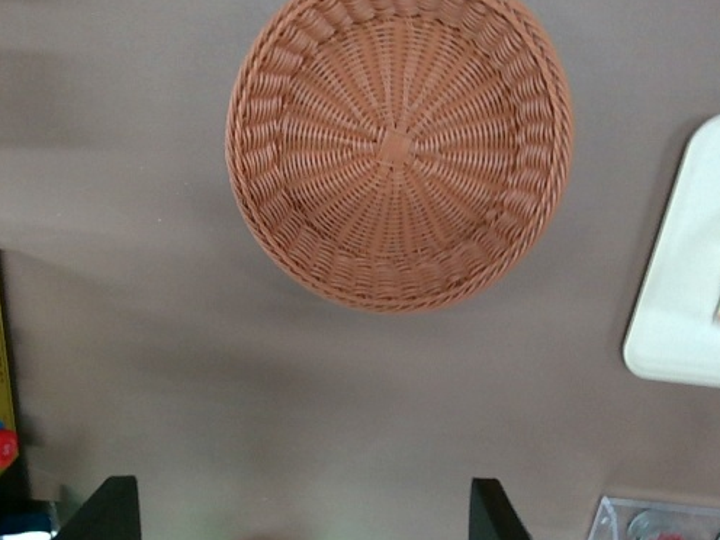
Operator: Required end-effector translation to the round reddish-brown basket seen at (398, 132) in millimeters?
Robot: right by 58, up by 150, forward by 380
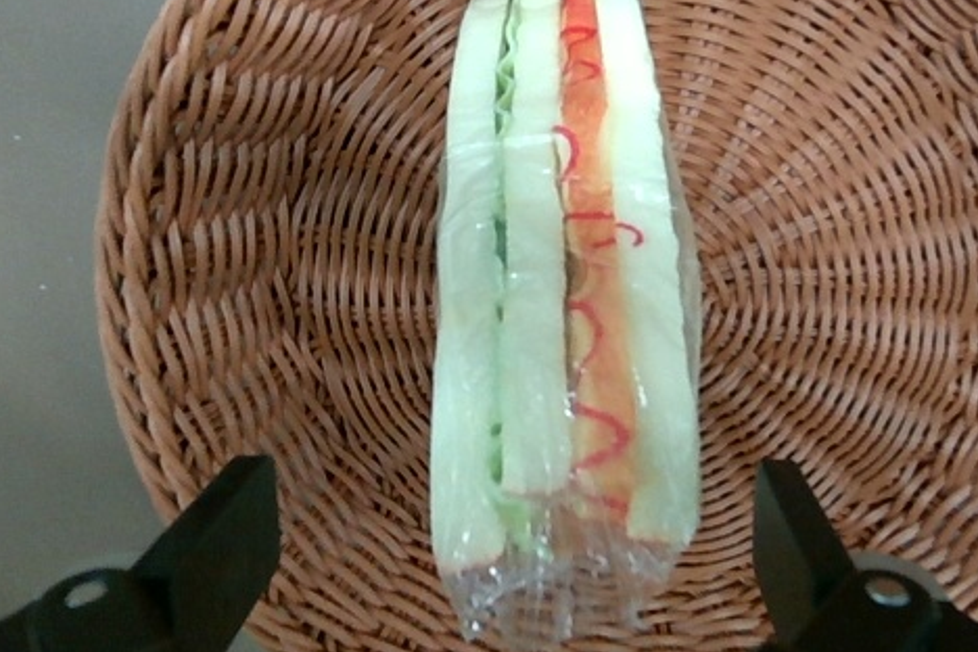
Operator: Required end-effector translation to the woven basket seen at (912, 222) in millimeters?
Robot: right by 113, up by 35, forward by 88
